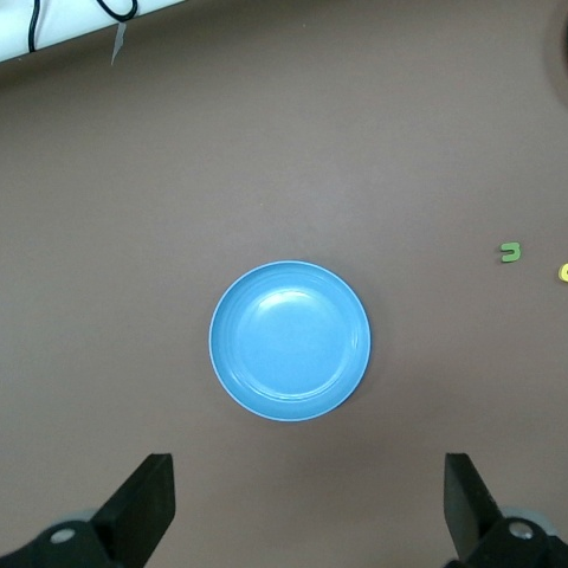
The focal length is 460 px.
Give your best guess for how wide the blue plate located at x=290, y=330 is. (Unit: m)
About 0.199 m.

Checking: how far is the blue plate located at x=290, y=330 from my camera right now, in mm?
About 580 mm.

